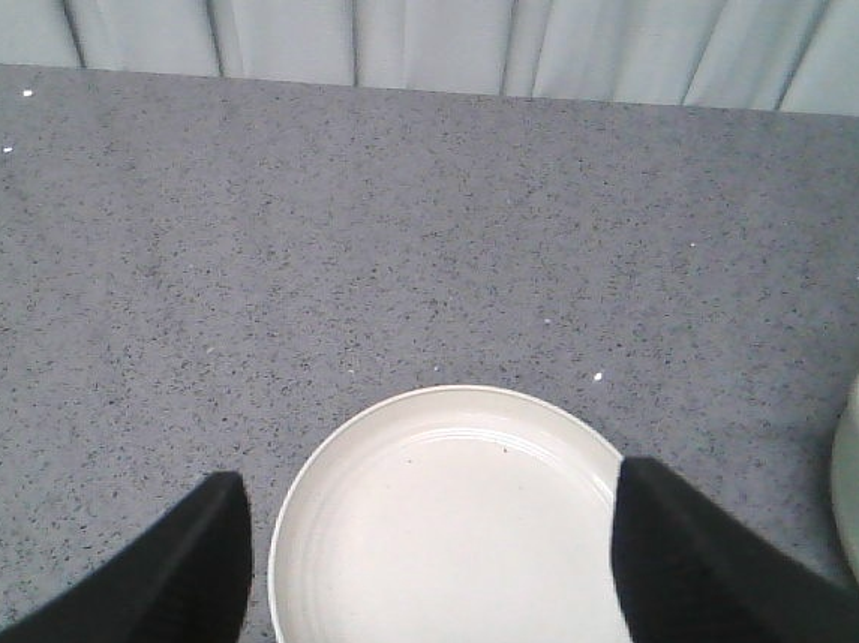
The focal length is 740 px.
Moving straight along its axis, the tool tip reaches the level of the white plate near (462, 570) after 20.2 centimetres.
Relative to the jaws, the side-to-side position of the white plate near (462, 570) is 1.9 centimetres right.
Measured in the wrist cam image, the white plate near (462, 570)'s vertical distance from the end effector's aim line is 17.8 centimetres down.
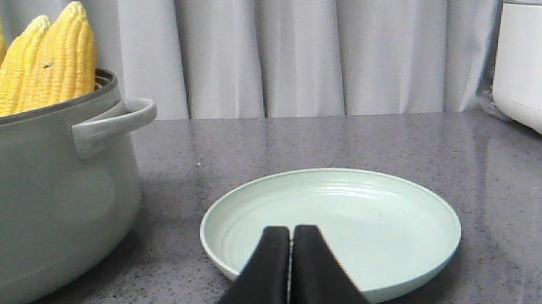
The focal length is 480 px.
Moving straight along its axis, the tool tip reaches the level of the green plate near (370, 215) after 26.3 centimetres.
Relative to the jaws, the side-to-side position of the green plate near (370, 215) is 6.8 centimetres right.
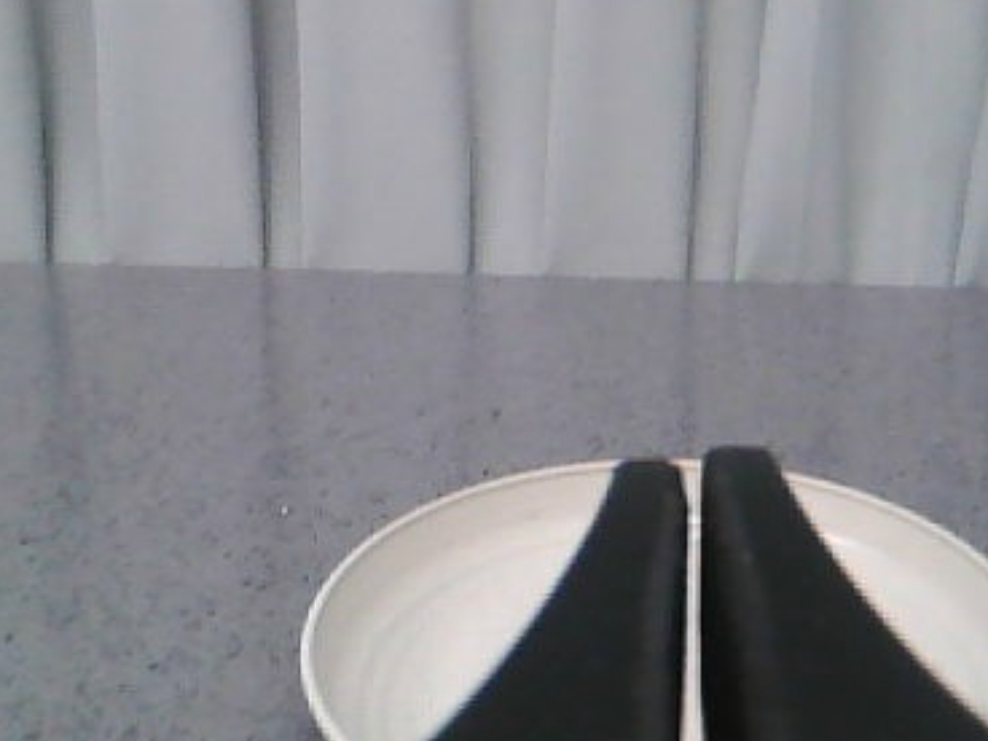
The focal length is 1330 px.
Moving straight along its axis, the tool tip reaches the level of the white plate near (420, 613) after 21.7 centimetres.
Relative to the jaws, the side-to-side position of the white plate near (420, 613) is 7.4 centimetres left.
